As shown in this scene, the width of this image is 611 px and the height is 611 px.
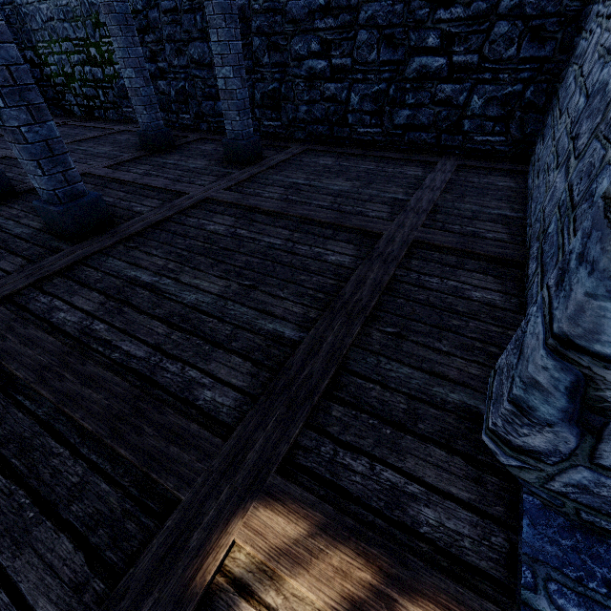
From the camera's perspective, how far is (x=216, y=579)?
1241 mm

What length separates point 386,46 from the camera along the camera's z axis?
5.45 meters

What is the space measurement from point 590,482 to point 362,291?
69.8 inches

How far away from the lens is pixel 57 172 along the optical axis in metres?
3.32

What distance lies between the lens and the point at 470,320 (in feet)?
7.70

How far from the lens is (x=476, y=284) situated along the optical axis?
2.70 metres

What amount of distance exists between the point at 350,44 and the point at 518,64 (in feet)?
9.37

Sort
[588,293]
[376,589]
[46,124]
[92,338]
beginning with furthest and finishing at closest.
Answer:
[46,124] > [92,338] > [376,589] > [588,293]

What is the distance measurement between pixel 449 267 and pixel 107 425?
9.64 ft

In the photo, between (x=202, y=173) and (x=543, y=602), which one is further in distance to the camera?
(x=202, y=173)

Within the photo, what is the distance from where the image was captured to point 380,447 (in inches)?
64.1

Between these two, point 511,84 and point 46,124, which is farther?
point 511,84

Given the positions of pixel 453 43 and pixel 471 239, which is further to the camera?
pixel 453 43

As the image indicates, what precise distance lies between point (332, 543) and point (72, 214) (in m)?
4.09

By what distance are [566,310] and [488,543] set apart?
107 cm

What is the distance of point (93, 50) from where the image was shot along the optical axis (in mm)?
9297

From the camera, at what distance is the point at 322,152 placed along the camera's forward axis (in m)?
6.28

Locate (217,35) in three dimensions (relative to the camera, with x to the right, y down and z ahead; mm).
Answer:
(-1369, -4180, 4734)

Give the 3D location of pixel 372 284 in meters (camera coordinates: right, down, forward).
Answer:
(0.59, -0.19, 2.69)

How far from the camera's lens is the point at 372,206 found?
4.06 meters

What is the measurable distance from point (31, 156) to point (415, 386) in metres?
4.21

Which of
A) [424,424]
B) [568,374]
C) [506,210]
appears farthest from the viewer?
[506,210]

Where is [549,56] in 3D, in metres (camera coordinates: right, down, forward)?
(3.64, -3.71, 4.56)
